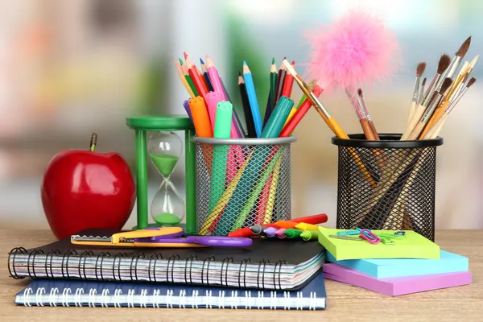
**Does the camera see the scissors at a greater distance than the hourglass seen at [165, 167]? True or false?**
false

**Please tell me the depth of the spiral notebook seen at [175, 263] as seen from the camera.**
70.3 centimeters

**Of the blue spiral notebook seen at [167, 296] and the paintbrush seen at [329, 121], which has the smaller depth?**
the blue spiral notebook

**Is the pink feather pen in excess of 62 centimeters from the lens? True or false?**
true

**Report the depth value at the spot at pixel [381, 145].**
78.6 centimeters

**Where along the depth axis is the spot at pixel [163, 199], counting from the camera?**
87.7 centimeters

